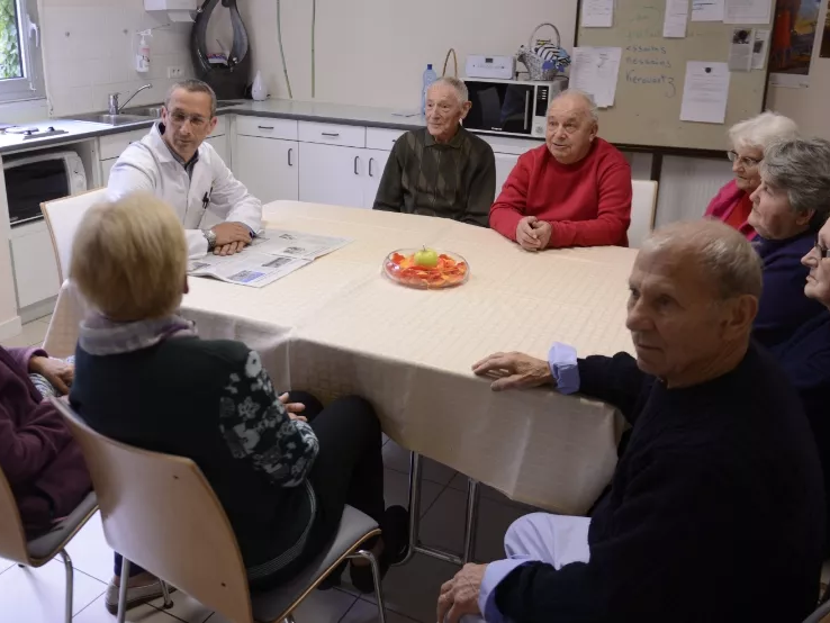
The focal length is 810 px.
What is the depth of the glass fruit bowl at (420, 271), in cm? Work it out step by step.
Edge pixels: (382, 268), (468, 268)
True size ≈ 24.3 cm
Size in the image = 468 − 382 = 86 px
Distance from the camera = focal length × true size / size in the image = 810 × 24.3 / 86 = 228.9 cm
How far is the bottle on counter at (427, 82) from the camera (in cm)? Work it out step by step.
Edge pixels: (436, 71), (421, 113)
True size ≈ 28.2 cm
Size in the image = √((436 − 421)² + (113 − 71)²) = 45 px
Distance from the camera = focal length × true size / size in the image = 810 × 28.2 / 45 = 507.6 cm
